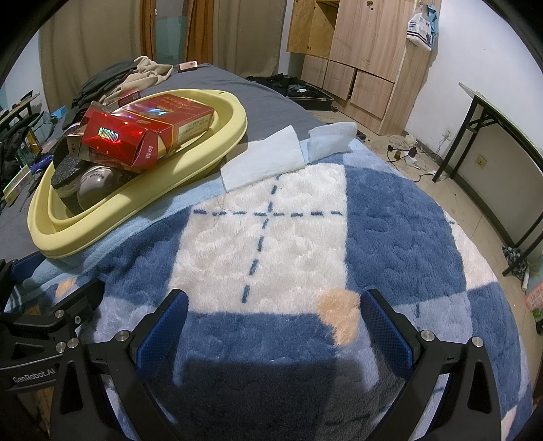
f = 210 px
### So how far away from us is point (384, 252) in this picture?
I'd estimate 143 mm.

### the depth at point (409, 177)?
Maybe 1133 mm.

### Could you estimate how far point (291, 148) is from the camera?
Somewhere near 199 mm.

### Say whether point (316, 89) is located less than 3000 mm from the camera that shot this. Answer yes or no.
yes

